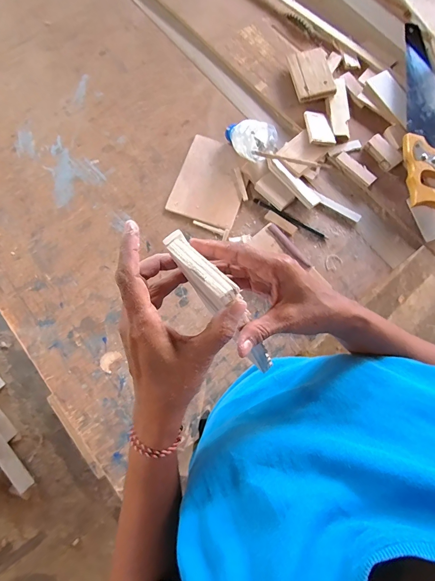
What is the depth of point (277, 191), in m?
0.58
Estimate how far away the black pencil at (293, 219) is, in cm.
58.6
